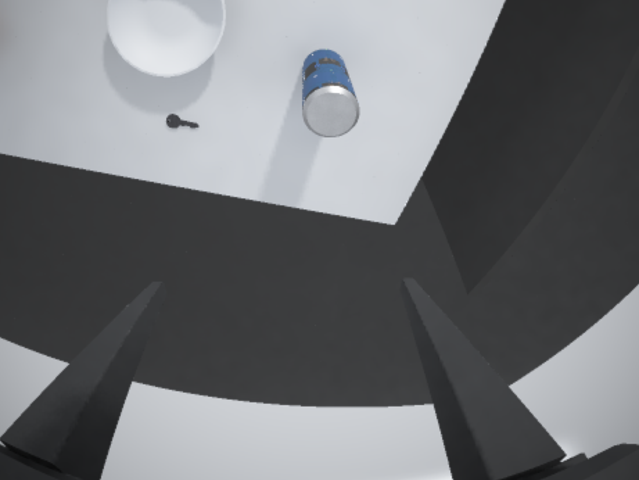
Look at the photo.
What's the camera's distance to pixel (415,53), in mm?
=> 374 mm or so.
Which is the closer of the two, pixel (410,267) or the key at pixel (178,122)?
=> The key at pixel (178,122).
How far does the camera sit from the bowl at pixel (165,15), in mm?
=> About 317 mm.
Please tell me the depth of the can at pixel (327,95) as seen from the camera. (in mm)
=> I'd say 282 mm.
what's the real distance the key at pixel (178,122) to pixel (4,70)
(in mm)
=> I'd say 320 mm.
